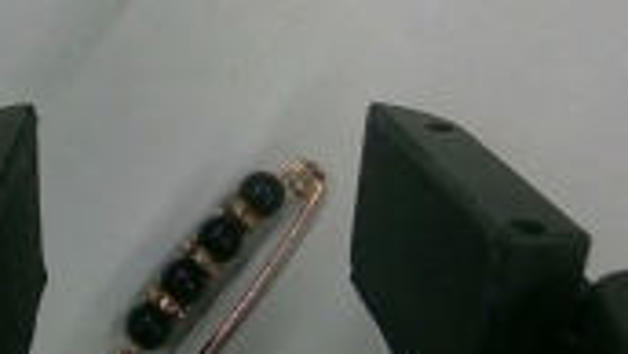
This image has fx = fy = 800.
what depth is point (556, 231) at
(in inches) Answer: From where the picture was taken, point (556, 231) is about 3.3 in away.
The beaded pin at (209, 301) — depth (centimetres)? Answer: The distance between the lens and the beaded pin at (209, 301) is 13.1 cm.
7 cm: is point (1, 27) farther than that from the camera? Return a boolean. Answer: true
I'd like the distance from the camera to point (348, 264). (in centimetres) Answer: In camera coordinates, point (348, 264) has a depth of 13.5 cm.
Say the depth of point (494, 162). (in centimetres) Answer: Point (494, 162) lies at roughly 9.7 cm from the camera.
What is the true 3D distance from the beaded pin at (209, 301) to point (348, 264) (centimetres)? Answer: The real-world distance between the beaded pin at (209, 301) and point (348, 264) is approximately 2.4 cm.
